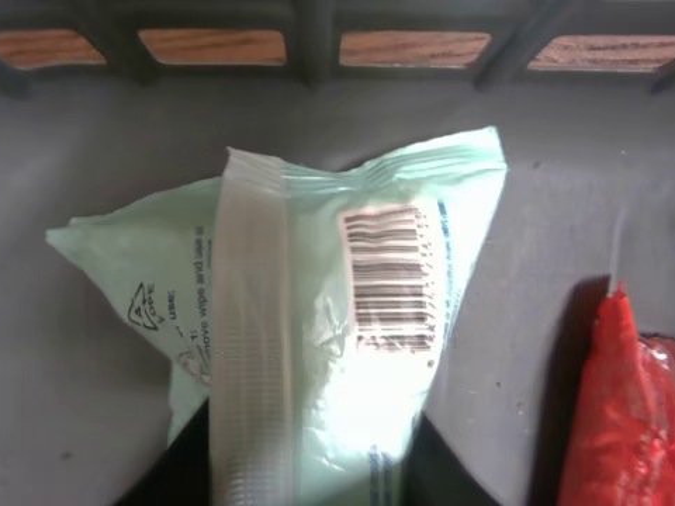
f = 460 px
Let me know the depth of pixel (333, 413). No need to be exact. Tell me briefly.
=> 0.07 meters, roughly.
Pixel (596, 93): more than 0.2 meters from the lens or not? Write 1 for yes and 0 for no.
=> 0
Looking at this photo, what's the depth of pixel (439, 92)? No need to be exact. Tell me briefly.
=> 0.10 meters from the camera.
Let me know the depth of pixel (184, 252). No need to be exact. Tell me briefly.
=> About 0.07 meters.
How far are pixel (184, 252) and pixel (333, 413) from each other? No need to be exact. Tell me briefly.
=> That's roughly 0.04 meters.
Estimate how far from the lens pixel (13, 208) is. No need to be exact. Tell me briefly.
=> Somewhere near 0.10 meters.
